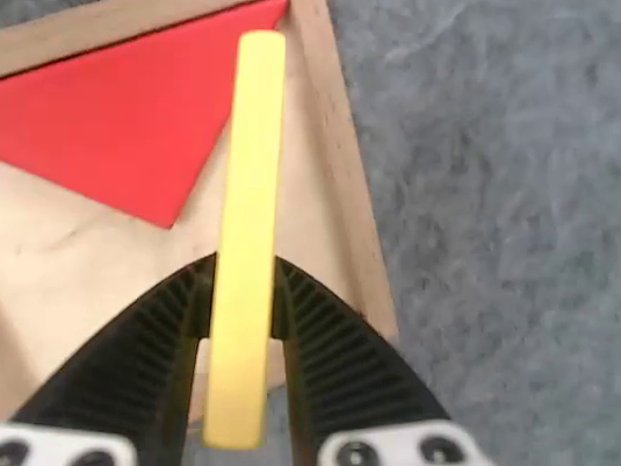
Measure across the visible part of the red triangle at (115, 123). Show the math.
Actual size ≈ 4.8 cm
Edge pixels: (93, 51), (144, 218)
Apparent size = √((144 − 93)² + (218 − 51)²) = 175 px
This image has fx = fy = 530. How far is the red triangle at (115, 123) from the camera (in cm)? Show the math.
Depth = focal length × actual size ÷ apparent size = 530 × 4.8 ÷ 175 = 14.5 cm
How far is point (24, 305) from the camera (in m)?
0.15
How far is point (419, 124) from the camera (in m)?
0.18
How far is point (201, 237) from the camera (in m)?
0.17
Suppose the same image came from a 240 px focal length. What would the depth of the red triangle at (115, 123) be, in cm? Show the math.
Depth = focal length × actual size ÷ apparent size = 240 × 4.8 ÷ 175 = 6.6 cm
